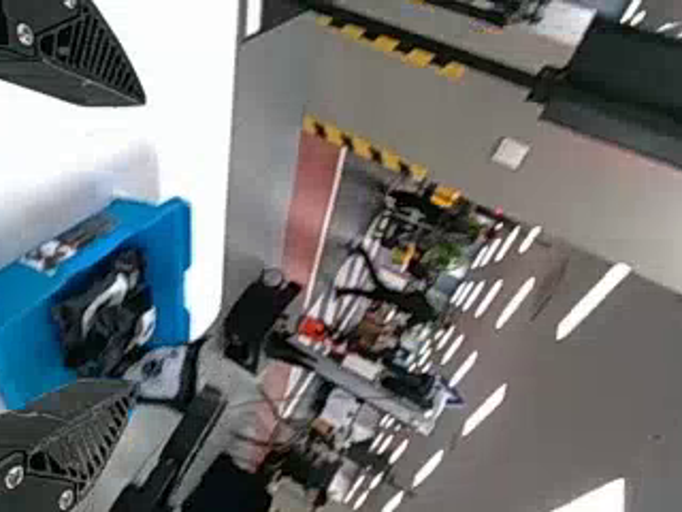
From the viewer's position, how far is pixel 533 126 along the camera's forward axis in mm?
2260

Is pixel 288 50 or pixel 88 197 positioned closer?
pixel 88 197

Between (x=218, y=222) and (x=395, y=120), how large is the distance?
1.99 m

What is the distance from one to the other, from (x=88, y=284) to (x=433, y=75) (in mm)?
2187

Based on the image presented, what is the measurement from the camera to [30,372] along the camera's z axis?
46.3 cm

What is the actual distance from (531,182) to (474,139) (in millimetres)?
364

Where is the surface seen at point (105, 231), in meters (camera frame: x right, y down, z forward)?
(-0.222, -0.023, 0.419)

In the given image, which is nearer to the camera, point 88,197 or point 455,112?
point 88,197

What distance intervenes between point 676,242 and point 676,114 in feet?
3.81

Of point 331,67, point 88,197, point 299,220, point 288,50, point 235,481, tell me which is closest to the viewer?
point 88,197

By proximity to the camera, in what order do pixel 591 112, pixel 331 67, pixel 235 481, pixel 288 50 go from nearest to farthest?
pixel 591 112
pixel 288 50
pixel 331 67
pixel 235 481

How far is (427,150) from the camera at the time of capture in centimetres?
256.0

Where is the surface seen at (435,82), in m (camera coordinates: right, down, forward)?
(0.469, -0.868, 2.331)

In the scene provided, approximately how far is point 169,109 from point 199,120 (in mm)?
63

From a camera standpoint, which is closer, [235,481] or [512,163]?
[512,163]

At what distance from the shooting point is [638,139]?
1.51 meters

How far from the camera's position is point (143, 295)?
0.54 metres

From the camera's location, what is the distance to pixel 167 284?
0.57 metres

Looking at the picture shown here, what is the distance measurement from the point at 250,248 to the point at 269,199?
1.158ft

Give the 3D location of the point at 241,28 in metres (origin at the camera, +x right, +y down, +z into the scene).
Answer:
(-0.401, -0.917, 1.824)

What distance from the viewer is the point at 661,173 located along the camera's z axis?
2.14m

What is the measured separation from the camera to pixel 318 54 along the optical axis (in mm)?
2510

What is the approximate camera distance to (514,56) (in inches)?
92.50
